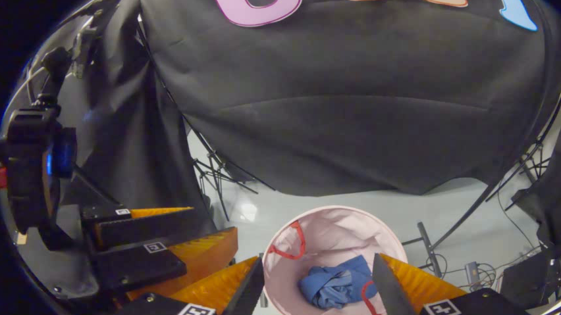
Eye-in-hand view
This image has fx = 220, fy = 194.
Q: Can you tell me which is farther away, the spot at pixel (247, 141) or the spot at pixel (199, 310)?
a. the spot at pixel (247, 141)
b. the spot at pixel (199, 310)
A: a
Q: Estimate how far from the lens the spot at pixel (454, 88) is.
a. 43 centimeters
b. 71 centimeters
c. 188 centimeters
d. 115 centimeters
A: a
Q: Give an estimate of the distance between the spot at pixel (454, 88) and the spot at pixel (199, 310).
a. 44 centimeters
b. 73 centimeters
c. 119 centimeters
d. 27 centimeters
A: b
